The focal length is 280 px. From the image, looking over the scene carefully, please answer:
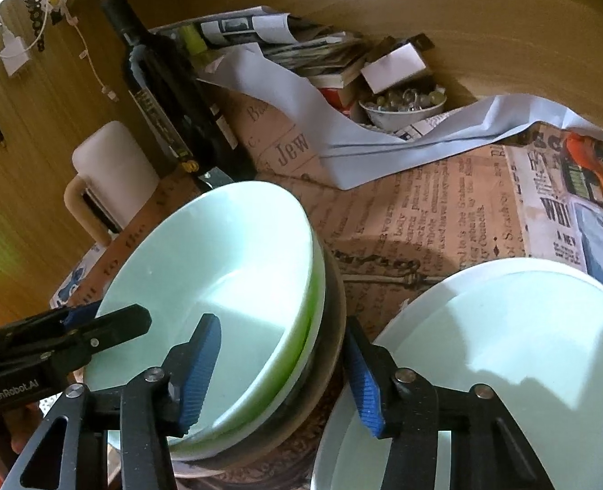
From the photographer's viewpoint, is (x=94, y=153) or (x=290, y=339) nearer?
(x=290, y=339)

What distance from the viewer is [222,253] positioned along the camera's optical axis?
0.170 m

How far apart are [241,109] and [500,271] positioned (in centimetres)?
28.7

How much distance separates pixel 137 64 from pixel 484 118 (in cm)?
37.2

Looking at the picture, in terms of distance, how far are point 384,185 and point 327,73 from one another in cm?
14.1

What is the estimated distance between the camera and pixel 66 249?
0.275 metres

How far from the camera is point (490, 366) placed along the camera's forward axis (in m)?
0.104

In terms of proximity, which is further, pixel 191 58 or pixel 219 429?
pixel 191 58

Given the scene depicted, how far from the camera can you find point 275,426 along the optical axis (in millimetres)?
80

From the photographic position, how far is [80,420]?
0.045m

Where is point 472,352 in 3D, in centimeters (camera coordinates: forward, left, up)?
(11.0, -8.6, -5.1)

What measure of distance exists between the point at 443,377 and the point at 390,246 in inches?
4.15

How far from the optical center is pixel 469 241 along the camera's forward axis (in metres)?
0.175

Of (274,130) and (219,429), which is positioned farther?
(274,130)

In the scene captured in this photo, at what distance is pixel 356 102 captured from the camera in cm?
29.1

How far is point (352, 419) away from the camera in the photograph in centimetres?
9.4

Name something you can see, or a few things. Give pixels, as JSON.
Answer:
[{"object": "white plates", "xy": [510, 361]}]

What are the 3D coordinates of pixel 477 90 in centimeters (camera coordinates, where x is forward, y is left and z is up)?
(26.3, -23.2, 20.0)
